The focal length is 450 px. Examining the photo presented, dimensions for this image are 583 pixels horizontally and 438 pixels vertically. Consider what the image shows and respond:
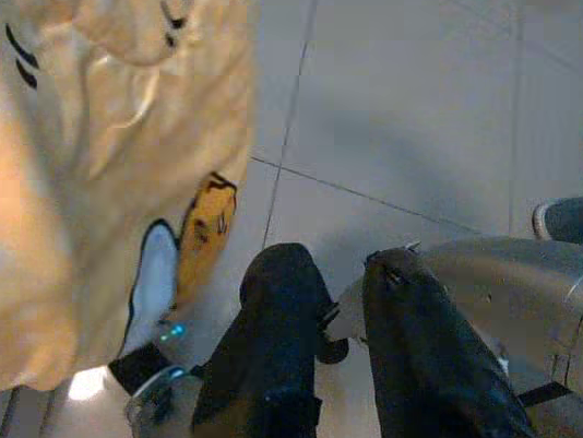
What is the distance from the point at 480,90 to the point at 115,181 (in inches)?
37.17

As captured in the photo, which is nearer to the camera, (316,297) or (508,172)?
(316,297)

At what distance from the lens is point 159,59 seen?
26.3 cm

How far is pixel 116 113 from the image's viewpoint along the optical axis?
22.9 cm

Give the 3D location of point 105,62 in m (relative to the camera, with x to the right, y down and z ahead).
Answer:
(-0.089, -0.074, 0.216)

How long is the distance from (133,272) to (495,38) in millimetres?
1055

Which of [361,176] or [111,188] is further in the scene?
[361,176]

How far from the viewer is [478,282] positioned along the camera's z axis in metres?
0.333

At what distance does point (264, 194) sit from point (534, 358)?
517mm

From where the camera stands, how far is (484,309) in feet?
1.062

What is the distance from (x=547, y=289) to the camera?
11.04 inches

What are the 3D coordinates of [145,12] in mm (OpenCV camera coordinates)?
(-78, -110, 242)

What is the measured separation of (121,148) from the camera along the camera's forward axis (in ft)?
0.785

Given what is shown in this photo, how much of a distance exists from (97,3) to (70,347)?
15.3 cm

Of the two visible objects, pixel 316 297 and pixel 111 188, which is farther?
pixel 111 188

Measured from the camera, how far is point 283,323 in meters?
0.070

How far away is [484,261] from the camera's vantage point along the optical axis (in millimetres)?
337

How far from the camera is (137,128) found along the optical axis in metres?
0.250

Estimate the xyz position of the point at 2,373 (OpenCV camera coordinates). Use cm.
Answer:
(-11.4, 6.1, 17.6)

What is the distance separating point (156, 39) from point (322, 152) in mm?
562

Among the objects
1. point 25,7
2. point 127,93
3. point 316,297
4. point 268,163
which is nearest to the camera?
point 316,297

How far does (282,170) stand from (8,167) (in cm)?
63.1

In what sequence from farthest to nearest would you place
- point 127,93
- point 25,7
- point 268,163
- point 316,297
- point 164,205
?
point 268,163 → point 164,205 → point 127,93 → point 25,7 → point 316,297
